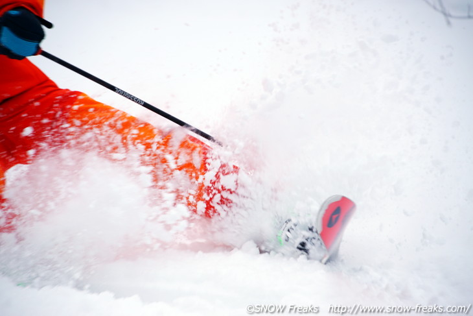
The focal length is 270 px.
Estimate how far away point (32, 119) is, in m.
0.638
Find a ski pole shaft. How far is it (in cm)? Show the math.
Position in the image: (129, 96)
Edges: (41, 52), (221, 144)
Apparent size = sqrt((221 - 41)**2 + (144 - 52)**2) = 202 px
Real size ~ 57.0 cm
Depth = focal length * real size / apparent size = 270 * 57.0 / 202 = 76.2 cm
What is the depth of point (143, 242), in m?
0.590
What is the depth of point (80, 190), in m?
0.646
